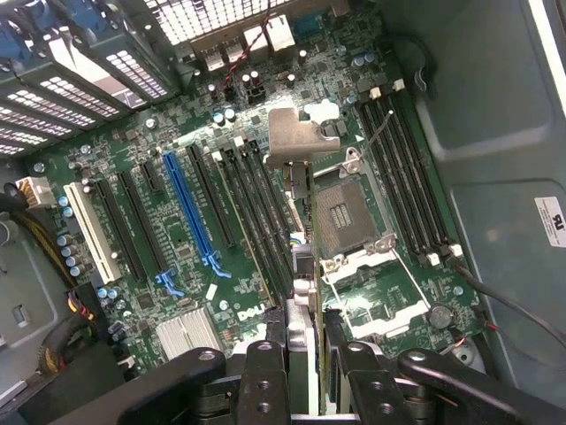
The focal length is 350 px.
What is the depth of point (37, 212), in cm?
28.0
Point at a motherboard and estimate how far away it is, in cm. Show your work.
Location: (175, 219)
Endpoints: (99, 296), (431, 159)
Size in the image = sqrt((431 - 99)^2 + (296 - 159)^2) = 359 px
Actual size ≈ 30.4 cm
Depth = focal length * actual size / size in the image = 350 * 30.4 / 359 = 29.6 cm
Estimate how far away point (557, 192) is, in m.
0.183
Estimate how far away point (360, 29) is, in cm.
29.0
